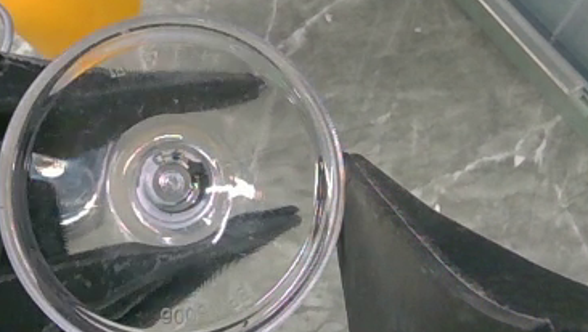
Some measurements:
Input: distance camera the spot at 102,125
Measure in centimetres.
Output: 14.6cm
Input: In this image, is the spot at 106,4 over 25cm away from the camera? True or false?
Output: True
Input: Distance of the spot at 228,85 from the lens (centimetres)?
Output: 14.7cm
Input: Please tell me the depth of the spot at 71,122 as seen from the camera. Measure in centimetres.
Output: 14.3cm
